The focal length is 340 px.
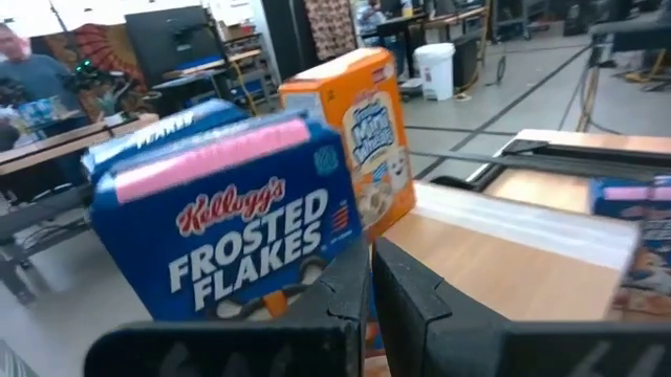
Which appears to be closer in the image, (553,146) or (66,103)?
(553,146)

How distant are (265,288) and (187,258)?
0.093 ft

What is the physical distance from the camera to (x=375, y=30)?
3774 millimetres

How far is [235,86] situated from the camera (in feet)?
10.248

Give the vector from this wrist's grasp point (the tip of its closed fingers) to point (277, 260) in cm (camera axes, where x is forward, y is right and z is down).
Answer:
(0.4, -3.0, 0.4)

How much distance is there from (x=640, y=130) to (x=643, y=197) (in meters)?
2.826

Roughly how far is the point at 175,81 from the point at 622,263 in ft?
10.069

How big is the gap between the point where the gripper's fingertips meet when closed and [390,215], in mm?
153

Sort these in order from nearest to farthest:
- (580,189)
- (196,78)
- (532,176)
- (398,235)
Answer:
(398,235) < (580,189) < (532,176) < (196,78)

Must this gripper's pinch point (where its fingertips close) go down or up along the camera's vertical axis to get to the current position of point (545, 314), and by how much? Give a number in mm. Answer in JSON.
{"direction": "down", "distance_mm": 42}

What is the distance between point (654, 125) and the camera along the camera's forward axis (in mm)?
2374

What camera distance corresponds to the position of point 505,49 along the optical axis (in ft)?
16.623

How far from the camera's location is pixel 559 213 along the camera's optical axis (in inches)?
9.11

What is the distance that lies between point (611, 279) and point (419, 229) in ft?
0.372

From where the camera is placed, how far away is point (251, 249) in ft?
0.354

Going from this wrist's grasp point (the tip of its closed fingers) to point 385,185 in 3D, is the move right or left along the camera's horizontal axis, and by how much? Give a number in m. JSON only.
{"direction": "right", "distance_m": 0.024}

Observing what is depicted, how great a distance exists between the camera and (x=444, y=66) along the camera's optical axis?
372.5 cm

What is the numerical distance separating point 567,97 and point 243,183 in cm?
380.7

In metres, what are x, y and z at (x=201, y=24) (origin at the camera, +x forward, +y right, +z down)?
(2.787, -1.130, -1.383)

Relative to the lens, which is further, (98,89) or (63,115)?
(98,89)

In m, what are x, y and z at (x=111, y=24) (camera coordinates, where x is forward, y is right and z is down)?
(3.373, -2.278, -1.680)

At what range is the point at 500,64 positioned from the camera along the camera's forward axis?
459.7 centimetres

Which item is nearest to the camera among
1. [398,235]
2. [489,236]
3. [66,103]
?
[489,236]

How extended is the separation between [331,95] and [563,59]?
530.1cm

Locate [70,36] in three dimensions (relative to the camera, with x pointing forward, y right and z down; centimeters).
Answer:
(318.6, -253.8, -147.7)

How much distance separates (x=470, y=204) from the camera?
10.42 inches

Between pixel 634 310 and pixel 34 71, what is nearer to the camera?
pixel 634 310
